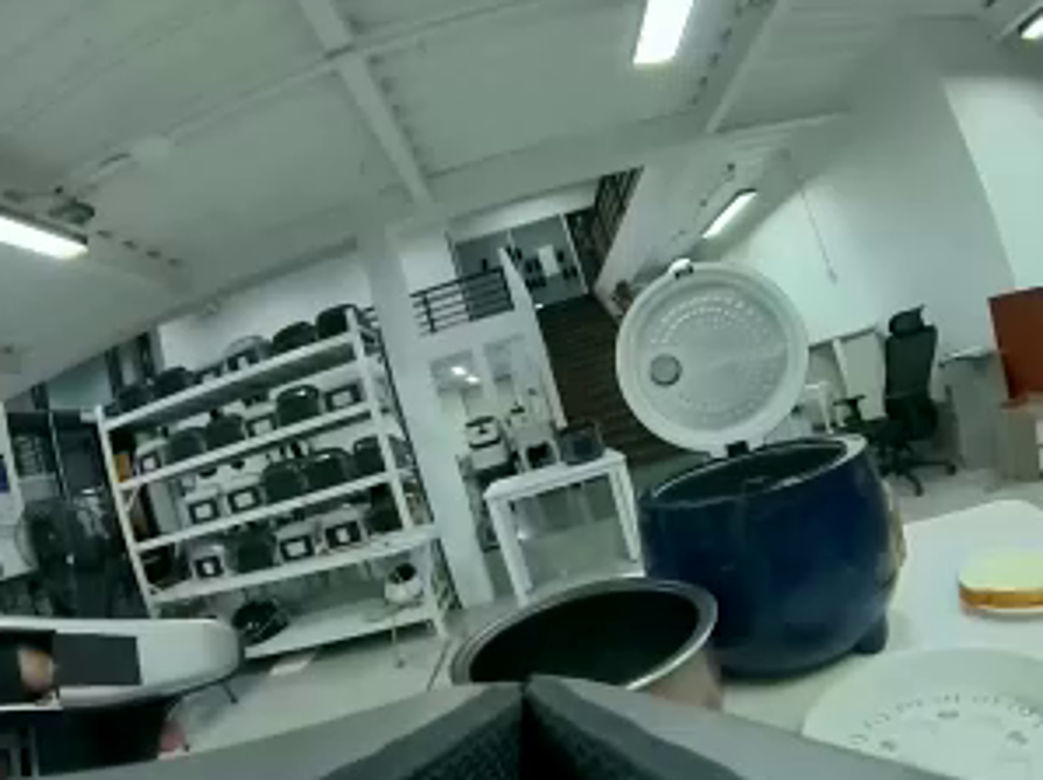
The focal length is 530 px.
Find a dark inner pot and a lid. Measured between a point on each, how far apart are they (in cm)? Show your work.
Dark inner pot: pixel (621, 634), depth ≈ 51.2 cm
Lid: pixel (715, 355), depth ≈ 71.8 cm
Gap across the image ≈ 35.3 cm
Depth gap = 71.8 − 51.2 = 20.6 cm
Total distance = √(gap across the image² + depth gap²) = √(35.3² + 20.6²) = 40.9 cm
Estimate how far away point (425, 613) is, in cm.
289.8
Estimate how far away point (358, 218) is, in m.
3.36
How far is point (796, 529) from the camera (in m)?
0.45
